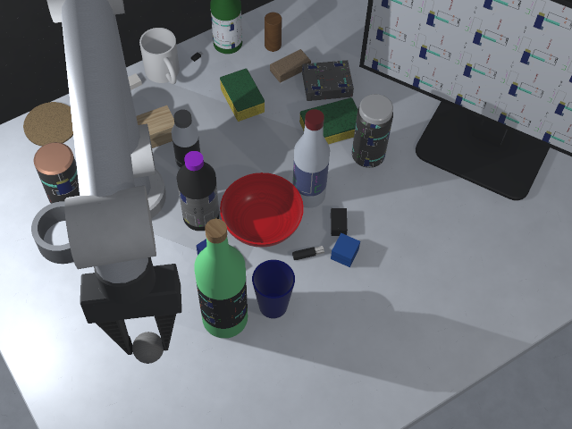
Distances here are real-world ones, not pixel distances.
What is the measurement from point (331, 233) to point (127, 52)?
0.81m

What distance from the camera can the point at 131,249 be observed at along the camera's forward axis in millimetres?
1037

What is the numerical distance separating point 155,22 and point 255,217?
2.323 ft

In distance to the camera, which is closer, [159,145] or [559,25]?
[559,25]

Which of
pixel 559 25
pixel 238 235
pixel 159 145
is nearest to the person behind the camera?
pixel 559 25

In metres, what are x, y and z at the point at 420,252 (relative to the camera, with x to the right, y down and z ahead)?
(0.234, 0.066, 1.548)

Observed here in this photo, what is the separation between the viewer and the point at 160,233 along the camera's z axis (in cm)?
155.7

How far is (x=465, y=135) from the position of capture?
1.66 meters

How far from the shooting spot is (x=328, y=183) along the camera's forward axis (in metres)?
1.62

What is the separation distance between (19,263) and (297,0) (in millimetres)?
780

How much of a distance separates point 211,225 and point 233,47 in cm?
63.4

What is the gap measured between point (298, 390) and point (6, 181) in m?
0.65

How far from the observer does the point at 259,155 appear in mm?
1644

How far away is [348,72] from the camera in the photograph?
67.40 inches

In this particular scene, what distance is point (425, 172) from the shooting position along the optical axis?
163.2cm

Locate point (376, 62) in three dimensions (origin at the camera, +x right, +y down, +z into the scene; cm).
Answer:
(16.5, -27.7, 161.7)

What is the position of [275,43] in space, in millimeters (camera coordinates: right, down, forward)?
(-20, -337, 1750)

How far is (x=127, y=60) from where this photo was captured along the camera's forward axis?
2.10 m

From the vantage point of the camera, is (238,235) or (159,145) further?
(159,145)

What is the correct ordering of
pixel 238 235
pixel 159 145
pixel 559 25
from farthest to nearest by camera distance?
pixel 159 145
pixel 238 235
pixel 559 25

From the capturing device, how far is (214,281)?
1.29 metres

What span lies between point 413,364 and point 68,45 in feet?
2.42
